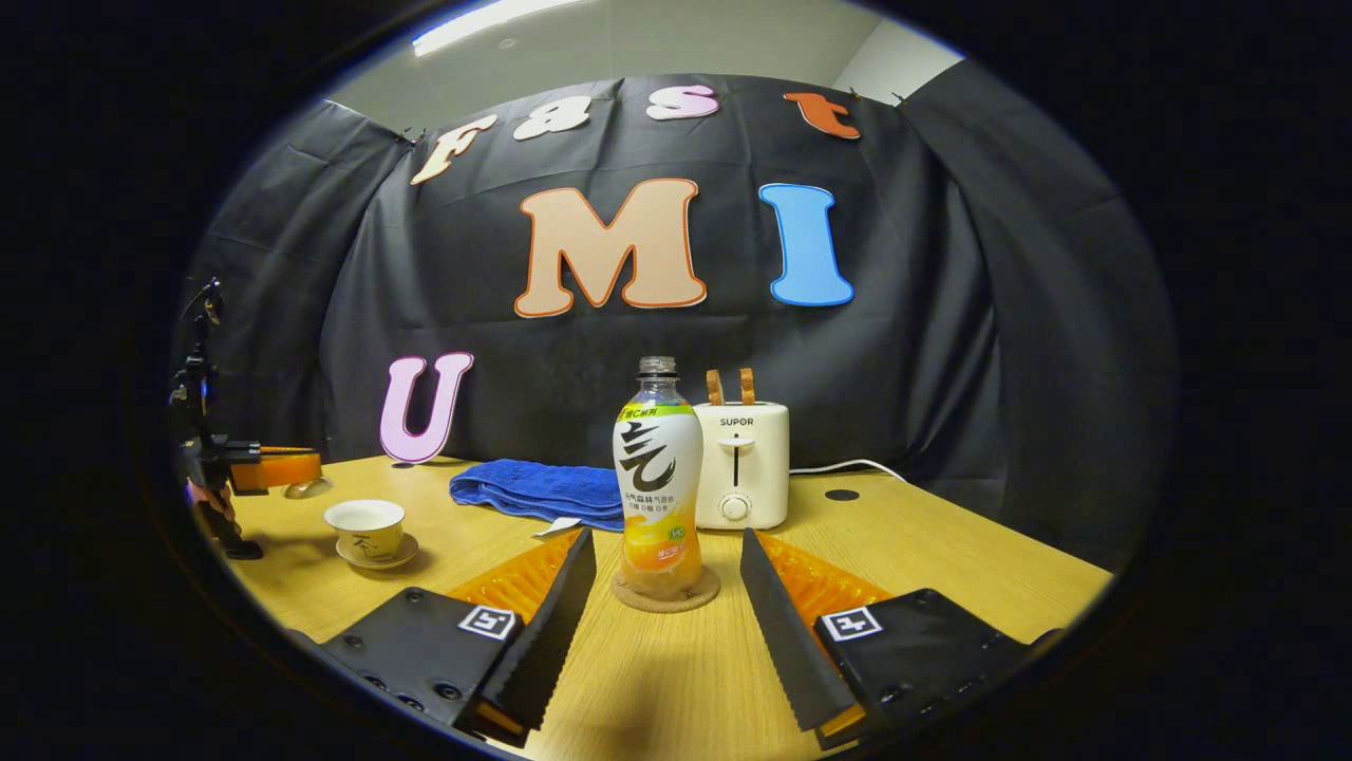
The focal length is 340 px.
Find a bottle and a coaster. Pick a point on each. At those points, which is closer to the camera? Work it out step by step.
Bottle: pixel (659, 442), depth ≈ 20.9 cm
Coaster: pixel (701, 593), depth ≈ 24.3 cm
Depths: 20.9 < 24.3
Closer to the camera: bottle
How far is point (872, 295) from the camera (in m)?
0.595
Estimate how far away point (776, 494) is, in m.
0.371
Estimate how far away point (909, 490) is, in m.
0.453
